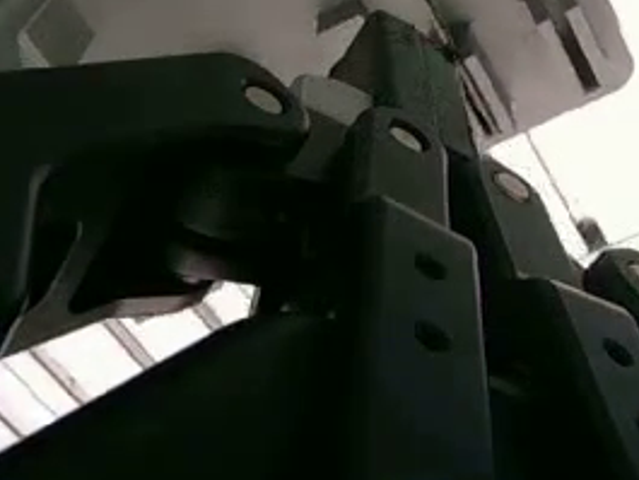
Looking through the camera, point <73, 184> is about 98 millimeters away.
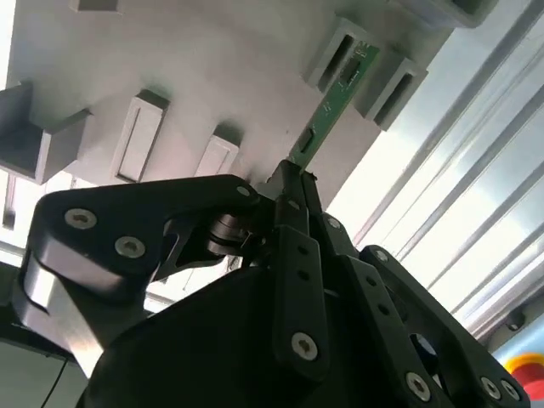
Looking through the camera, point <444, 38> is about 179 millimeters away.
